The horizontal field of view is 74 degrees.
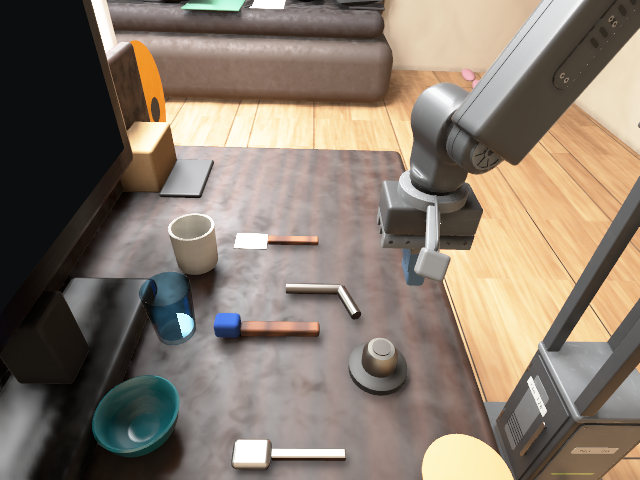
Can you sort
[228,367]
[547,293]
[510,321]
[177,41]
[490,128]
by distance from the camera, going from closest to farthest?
[490,128] → [228,367] → [510,321] → [547,293] → [177,41]

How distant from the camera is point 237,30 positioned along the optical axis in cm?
274.6

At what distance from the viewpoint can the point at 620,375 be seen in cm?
66.4

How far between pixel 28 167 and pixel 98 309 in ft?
0.73

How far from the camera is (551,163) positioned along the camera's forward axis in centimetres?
245.1

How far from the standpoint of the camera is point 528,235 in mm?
1908

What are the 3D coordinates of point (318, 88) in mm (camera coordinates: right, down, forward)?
(-10, -1041, 2900)

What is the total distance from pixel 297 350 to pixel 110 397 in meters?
0.22

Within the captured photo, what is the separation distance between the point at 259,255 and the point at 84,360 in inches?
11.30

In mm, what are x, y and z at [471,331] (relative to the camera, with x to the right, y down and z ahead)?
(527, 319, 1469)

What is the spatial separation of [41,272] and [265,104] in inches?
108.57

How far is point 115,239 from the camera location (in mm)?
704

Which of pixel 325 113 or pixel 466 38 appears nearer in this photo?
pixel 325 113

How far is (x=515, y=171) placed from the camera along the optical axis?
7.751 feet

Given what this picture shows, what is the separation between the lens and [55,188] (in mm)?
433

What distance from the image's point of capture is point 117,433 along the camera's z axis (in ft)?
1.45

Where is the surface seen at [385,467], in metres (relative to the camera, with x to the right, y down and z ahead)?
(0.068, 0.235, 0.437)

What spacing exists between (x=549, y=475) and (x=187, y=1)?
124.54 inches

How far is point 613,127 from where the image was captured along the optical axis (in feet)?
9.19

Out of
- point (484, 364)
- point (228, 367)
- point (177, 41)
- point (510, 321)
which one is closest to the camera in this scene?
point (228, 367)

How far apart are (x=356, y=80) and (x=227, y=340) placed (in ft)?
8.66

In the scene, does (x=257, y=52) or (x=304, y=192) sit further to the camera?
(x=257, y=52)

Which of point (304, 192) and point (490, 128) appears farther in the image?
point (304, 192)
